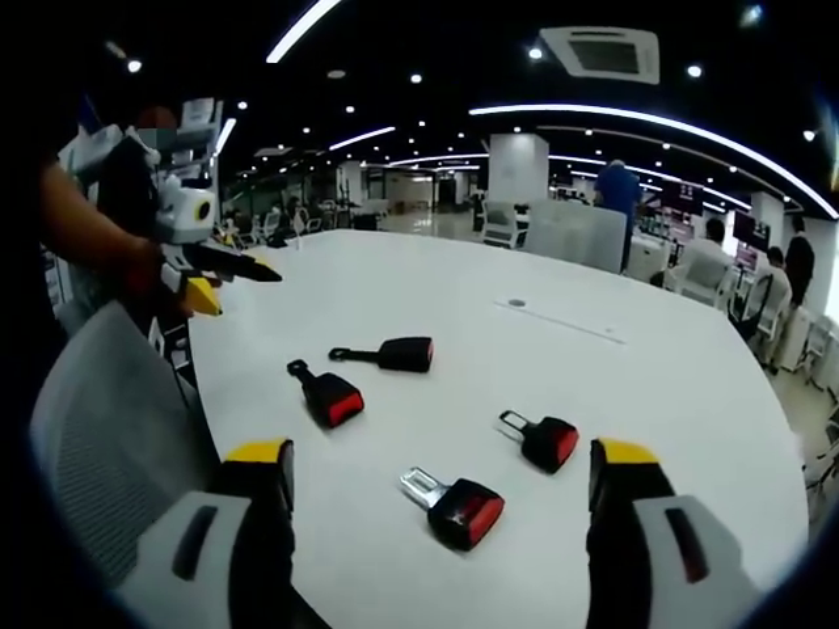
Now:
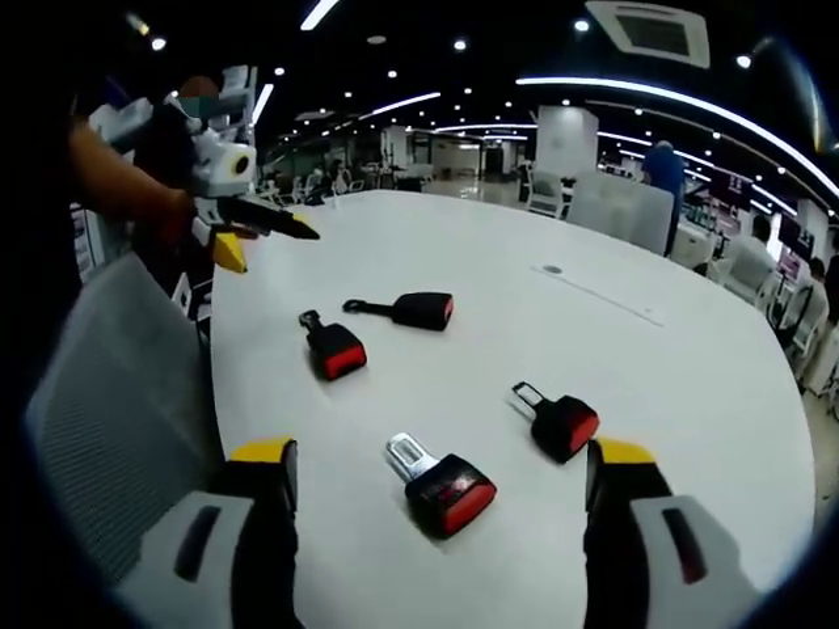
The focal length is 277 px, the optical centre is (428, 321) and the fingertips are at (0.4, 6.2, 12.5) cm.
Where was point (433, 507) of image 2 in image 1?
[456, 524]
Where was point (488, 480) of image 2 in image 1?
[497, 495]
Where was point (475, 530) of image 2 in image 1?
[490, 540]
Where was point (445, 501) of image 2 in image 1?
[465, 517]
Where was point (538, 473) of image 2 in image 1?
[533, 486]
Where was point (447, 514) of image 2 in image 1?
[469, 527]
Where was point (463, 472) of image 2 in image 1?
[475, 491]
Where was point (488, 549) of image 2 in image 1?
[501, 557]
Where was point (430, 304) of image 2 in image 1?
[413, 348]
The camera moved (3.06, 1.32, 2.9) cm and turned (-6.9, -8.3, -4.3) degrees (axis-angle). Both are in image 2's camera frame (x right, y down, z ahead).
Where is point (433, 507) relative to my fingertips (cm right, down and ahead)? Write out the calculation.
Match in image 1: (456, 524)
Lens distortion: large, but it mostly cancels out here
Corrected for the turn = (456, 524) rotated by (6.9, 8.3, 4.3) degrees = (480, 483)
Disparity in x = 480 - 433 = 47 px
Pixels from centre = 480 - 428 = 52 px
Depth = (focal length * move right - pixels from centre * move ahead) / disparity = (277 * 3.06 - 52 * 2.9) / 47 = (847.62 - 150.8) / 47 = 696.82 / 47 = 14.8 cm
Right of the camera: about 0.3 cm
Down from the camera: about 11.8 cm
From the fingertips = (right, down, depth) - fingertips = (0.3, 11.8, 14.8) - (0.4, 6.2, 12.5) = (-0.1, 5.6, 2.3) cm
Would closing now pinch that exact spot? no
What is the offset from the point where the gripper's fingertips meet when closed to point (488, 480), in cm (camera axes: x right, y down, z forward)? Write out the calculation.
Match in image 1: (497, 495)
Lens distortion: too large to triangulate
Depth by eye: about 15.6 cm
Right of the camera: about 3.8 cm
Down from the camera: about 10.3 cm
From the fingertips = (right, down, depth) - fingertips = (3.8, 10.3, 15.6) - (0.4, 6.2, 12.5) = (3.4, 4.1, 3.1) cm
Would closing now pinch that exact spot? no
